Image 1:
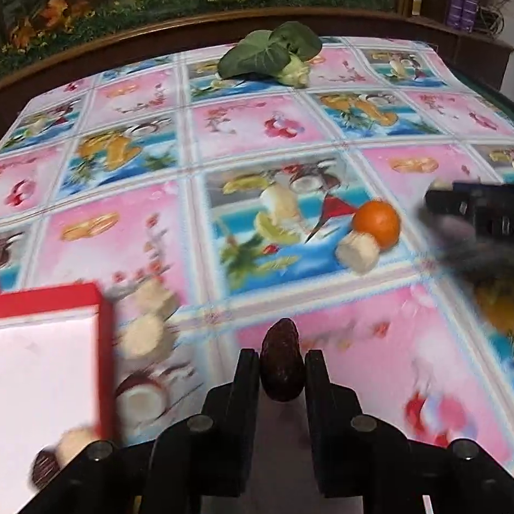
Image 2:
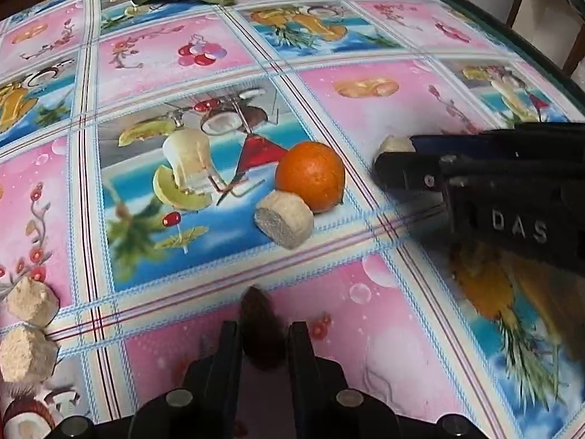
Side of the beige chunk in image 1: right.
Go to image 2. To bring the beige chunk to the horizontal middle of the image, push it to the right.
